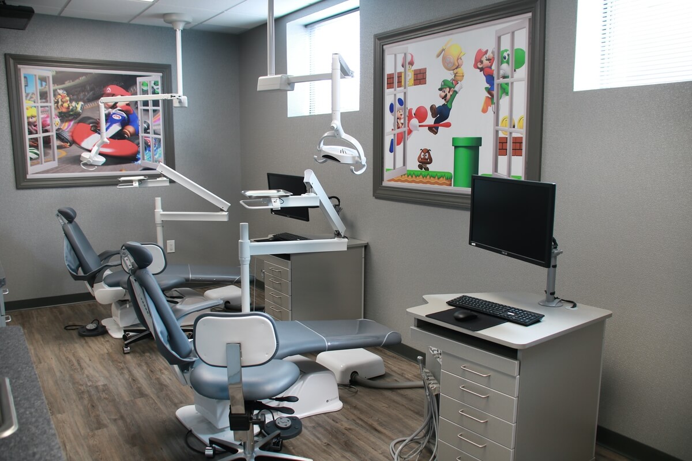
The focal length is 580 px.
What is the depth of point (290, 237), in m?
4.125
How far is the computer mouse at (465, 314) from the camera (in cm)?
231.2
